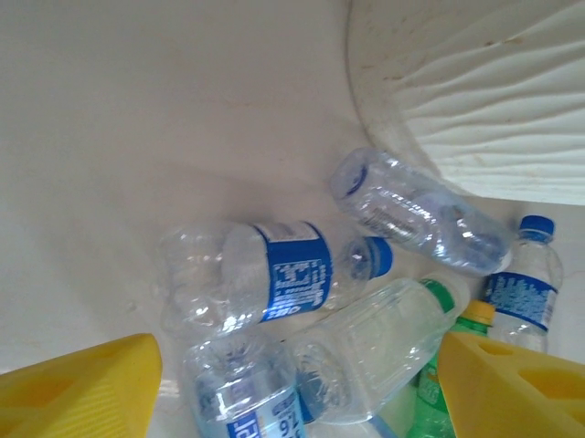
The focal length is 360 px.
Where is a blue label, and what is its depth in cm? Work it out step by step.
Position in the image: (518, 296)
Opposite edges: (514, 316), (529, 277)
Size in the image = √((529 − 514)² + (316 − 277)²) = 42 px
Real size ≈ 4.0 cm
Distance from the camera = focal length × real size / size in the image = 360 × 4.0 / 42 = 34.3 cm
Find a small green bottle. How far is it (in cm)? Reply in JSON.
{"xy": [431, 415], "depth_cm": 29.0}
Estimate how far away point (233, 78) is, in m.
0.226
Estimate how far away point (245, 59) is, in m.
0.229
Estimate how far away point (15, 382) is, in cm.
6.8
